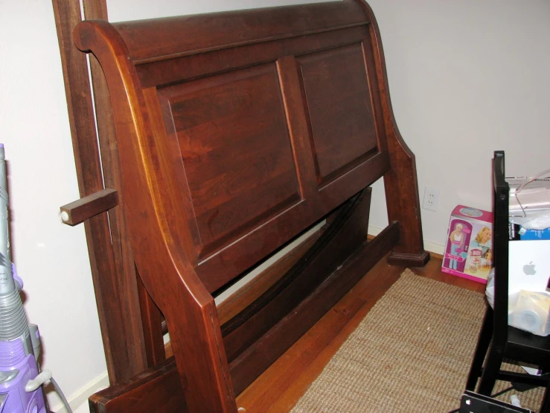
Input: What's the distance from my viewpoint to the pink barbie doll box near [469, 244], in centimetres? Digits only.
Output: 324.4
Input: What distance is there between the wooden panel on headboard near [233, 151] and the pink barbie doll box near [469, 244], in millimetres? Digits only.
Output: 1322
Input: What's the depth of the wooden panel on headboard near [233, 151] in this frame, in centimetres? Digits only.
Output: 240.7
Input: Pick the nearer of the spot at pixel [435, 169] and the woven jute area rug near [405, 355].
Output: woven jute area rug near [405, 355]
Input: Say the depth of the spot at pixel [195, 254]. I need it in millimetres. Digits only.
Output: 2303
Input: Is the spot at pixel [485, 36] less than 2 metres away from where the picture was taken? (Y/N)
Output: N.
